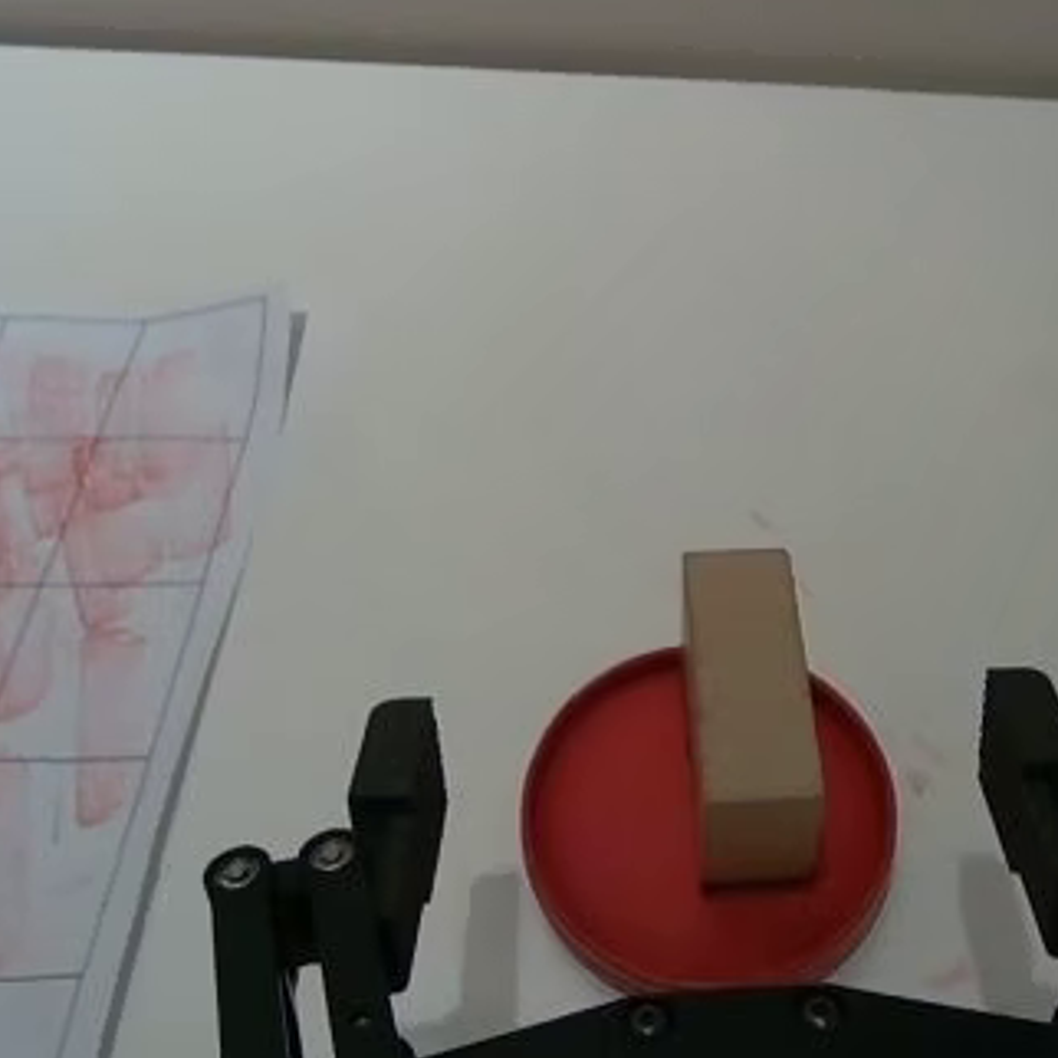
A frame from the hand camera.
The breadth of the stamp at (x=750, y=724) is about 20 millimeters.
Based on the photo, the length of the stamp at (x=750, y=724) is estimated at 56 millimeters.
